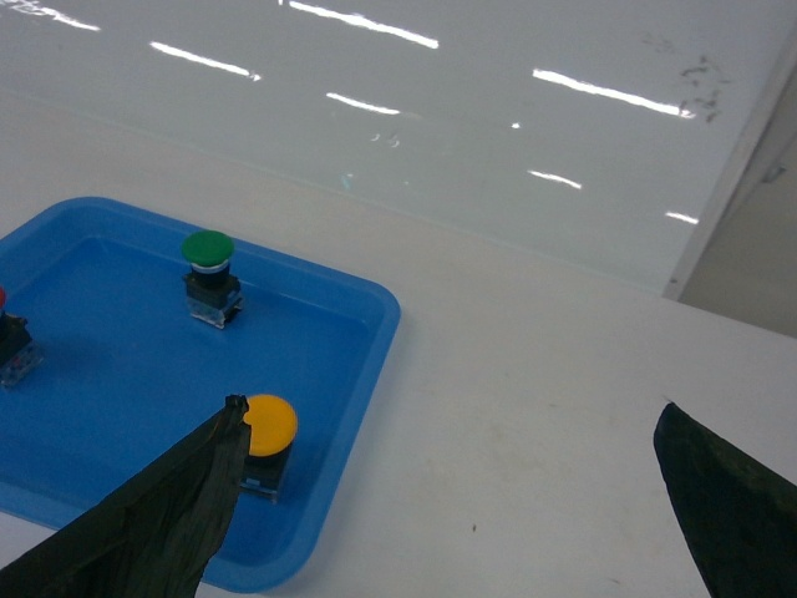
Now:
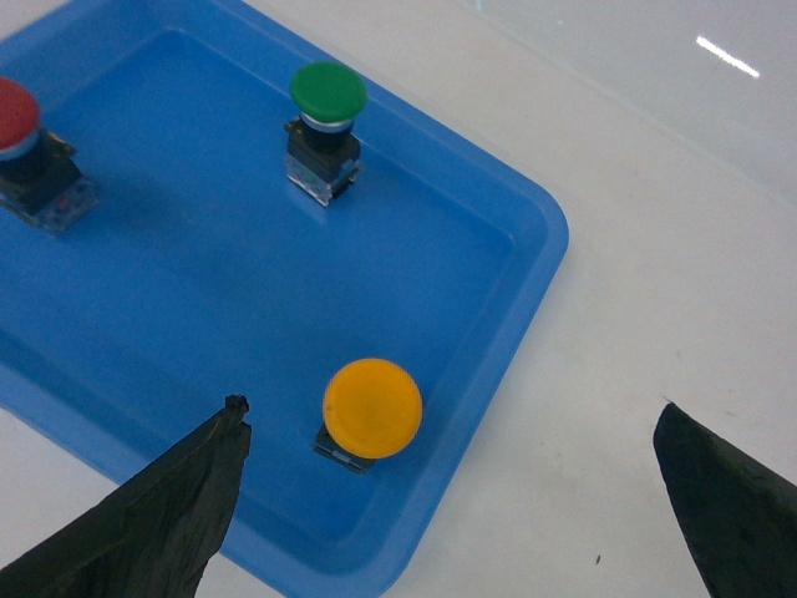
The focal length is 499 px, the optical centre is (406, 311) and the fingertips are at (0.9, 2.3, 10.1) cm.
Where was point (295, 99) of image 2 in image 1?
[185, 256]
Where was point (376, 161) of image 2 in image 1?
[257, 293]
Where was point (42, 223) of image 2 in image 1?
[1, 379]
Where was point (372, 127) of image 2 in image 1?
[251, 271]
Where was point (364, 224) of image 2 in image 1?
[253, 335]
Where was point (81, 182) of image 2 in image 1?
[31, 344]
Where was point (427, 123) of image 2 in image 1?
[289, 260]
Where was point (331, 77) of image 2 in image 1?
[209, 238]
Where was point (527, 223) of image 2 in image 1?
[371, 309]
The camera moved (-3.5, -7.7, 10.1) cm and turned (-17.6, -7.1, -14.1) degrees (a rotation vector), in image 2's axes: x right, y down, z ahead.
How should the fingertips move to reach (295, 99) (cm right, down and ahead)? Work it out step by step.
Same point in image 1: (185, 256)
Lens distortion: small
Without the rotation = (185, 256) rotated by (17.6, 7.1, 14.1) degrees = (277, 48)
Shift in y = 48 - 99 = -51 px
Pixels from centre = 48 - 311 = -263 px
Depth = (focal length * move down - pixels from centre * move ahead) / shift = (499 * (-7.7) - (-263) * 10.1) / (-51) = (-3842.3 - (-2656.3)) / (-51) = -1186 / (-51) = 23.3 cm
Right of the camera ~ -5.2 cm
Down from the camera ~ -10.1 cm
From the fingertips = (right, down, depth) - fingertips = (-5.2, -10.1, 23.3) - (0.9, 2.3, 10.1) = (-6.1, -12.4, 13.2) cm
Would the fingertips close on that exact spot? no
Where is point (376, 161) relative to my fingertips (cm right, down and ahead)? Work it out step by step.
Same point in image 1: (257, 293)
Lens distortion: small
Without the rotation = (257, 293) rotated by (17.6, 7.1, 14.1) degrees = (343, 106)
Shift in y = 106 - 161 = -55 px
Pixels from centre = 106 - 311 = -205 px
Depth = (focal length * move down - pixels from centre * move ahead) / shift = (499 * (-7.7) - (-205) * 10.1) / (-55) = (-3842.3 - (-2070.5)) / (-55) = -1771.8 / (-55) = 32.2 cm
Right of the camera = (x - centre x) * depth / focal length = (376 - 406) * 32.2 / 499 = -1.9 cm
Down from the camera = (y - centre y) * depth / focal length = (161 - 311) * 32.2 / 499 = -9.7 cm
From the fingertips = (right, down, depth) - fingertips = (-1.9, -9.7, 32.2) - (0.9, 2.3, 10.1) = (-2.8, -12.0, 22.1) cm
Would the fingertips close on that exact spot? no
